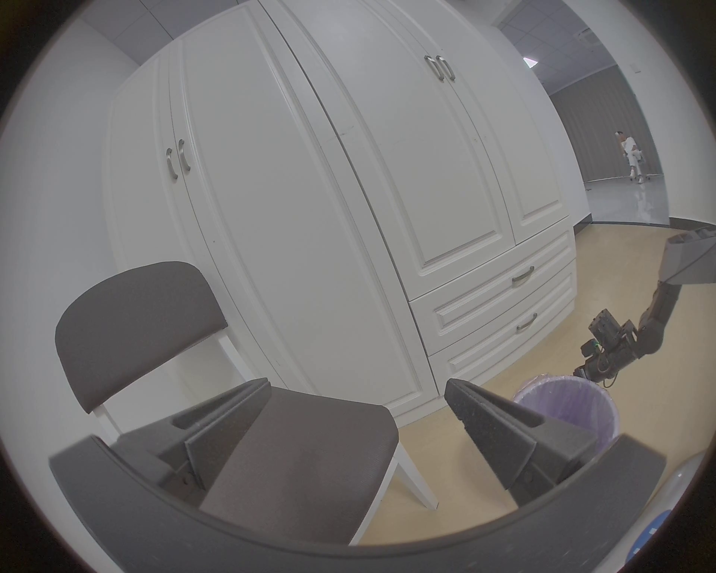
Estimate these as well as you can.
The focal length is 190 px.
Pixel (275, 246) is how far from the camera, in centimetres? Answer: 41.8 centimetres.
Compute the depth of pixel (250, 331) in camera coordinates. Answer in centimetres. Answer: 45.1 centimetres.
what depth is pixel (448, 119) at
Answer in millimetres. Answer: 394 millimetres.
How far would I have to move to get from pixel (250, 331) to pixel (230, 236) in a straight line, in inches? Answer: 9.4 inches.
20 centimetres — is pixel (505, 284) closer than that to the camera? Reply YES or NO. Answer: NO.
